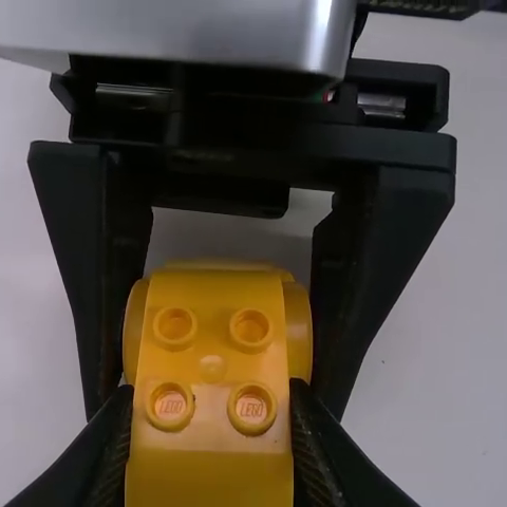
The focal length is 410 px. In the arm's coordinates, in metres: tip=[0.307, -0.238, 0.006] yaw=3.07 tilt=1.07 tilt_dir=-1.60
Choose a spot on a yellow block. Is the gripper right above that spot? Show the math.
Yellow block: at (214, 459)
Where the gripper would land: (209, 407)
Offset right in the image: about 0.002 m
Offset up in the image: about -0.013 m
Image right, in the arm's axes = (cos(yaw), sin(yaw)) = (cos(3.07), sin(3.07)) = (-0.997, 0.072)
Image up, in the arm's axes = (-sin(yaw), cos(yaw)) = (-0.072, -0.997)
Move = offset right * image right + offset up * image up = 0.002 * (-0.997, 0.072) + (-0.013) * (-0.072, -0.997) = (-0.001, 0.013) m
New position = tip + move = (0.307, -0.238) + (-0.001, 0.013) = (0.306, -0.225) m
Length of the move = sqrt((-0.001)^2 + 0.013^2) = 0.013 m
Lined up (within 0.02 m)? 0.013 < 0.02, so yes
